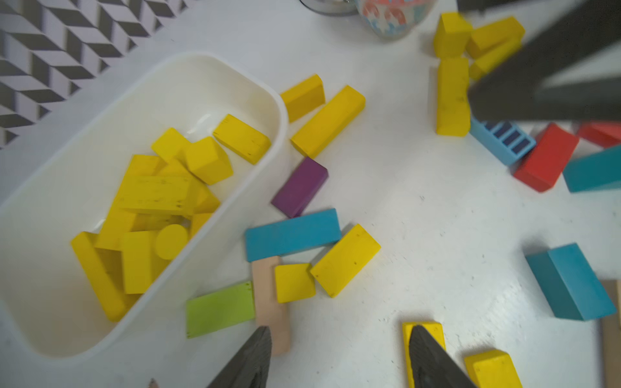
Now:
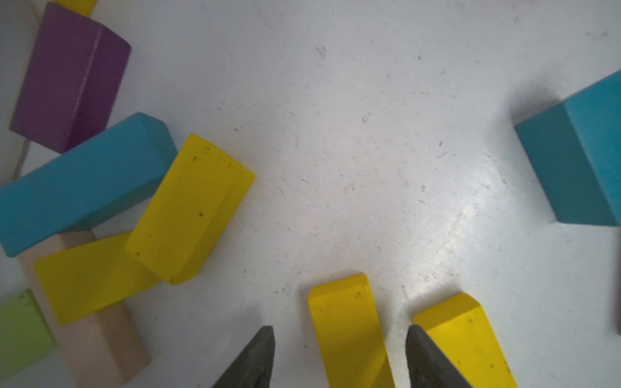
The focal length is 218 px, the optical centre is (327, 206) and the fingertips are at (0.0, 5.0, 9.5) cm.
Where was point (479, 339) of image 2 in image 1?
[508, 377]
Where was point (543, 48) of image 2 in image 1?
[538, 220]
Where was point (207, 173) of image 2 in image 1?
[365, 243]
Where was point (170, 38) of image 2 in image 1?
[348, 176]
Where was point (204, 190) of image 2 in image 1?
[362, 251]
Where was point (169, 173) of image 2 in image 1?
[343, 239]
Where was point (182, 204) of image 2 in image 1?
[349, 255]
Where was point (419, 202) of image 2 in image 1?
[470, 285]
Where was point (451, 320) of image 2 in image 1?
[490, 359]
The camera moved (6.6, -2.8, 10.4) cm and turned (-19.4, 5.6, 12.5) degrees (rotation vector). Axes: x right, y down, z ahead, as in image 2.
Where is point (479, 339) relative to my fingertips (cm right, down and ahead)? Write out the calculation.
In image 1: (508, 377)
Lens distortion: small
Without the rotation = (508, 377) rotated by (19.4, -5.6, -12.5) degrees = (471, 243)
Shift in y = 243 − 339 = -96 px
Pixels from centre = 243 − 206 = 37 px
Depth = (focal length × move down − pixels from centre × move ahead) / shift = (218 × (-2.8) − 37 × 10.4) / (-96) = (-610.4 − 384.8) / (-96) = -995.2 / (-96) = 10.4 cm
Right of the camera ≈ 7.2 cm
Down from the camera ≈ 5.9 cm
From the fingertips = (right, down, depth) − fingertips = (7.2, 5.9, 10.4) − (0.0, 5.0, 9.5) = (7.2, 0.9, 0.9) cm
Between the fingers? no
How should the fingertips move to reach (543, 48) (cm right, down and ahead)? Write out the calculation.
In image 1: (538, 220)
Lens distortion: small, but non-square pixels can throw off triangulation
Estimated depth ≈ 10.3 cm
Right of the camera ≈ 10.2 cm
Down from the camera ≈ -7.1 cm
From the fingertips = (right, down, depth) − fingertips = (10.2, -7.1, 10.3) − (0.0, 5.0, 9.5) = (10.2, -12.1, 0.8) cm
Between the fingers? no
